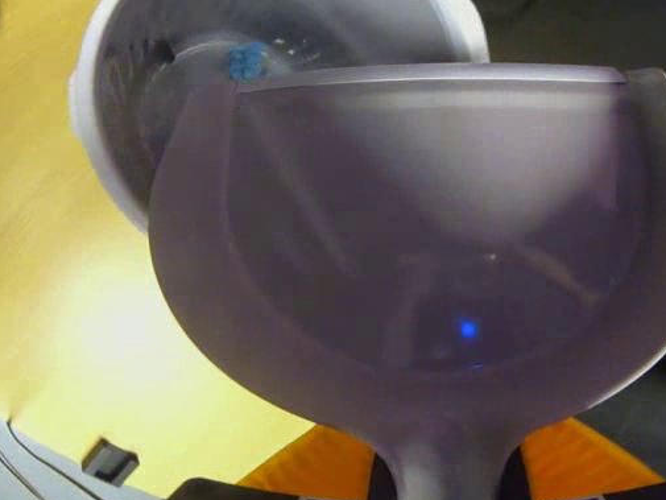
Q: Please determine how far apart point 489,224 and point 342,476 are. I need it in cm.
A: Best guess: 11.5 centimeters.
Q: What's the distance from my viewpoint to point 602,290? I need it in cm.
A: About 13.3 centimeters.
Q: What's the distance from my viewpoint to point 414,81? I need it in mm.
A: Close to 155 millimeters.
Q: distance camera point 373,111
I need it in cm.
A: 16.3 centimeters from the camera.
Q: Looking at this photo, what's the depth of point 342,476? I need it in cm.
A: Around 9.3 centimeters.
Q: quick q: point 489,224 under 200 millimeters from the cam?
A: yes
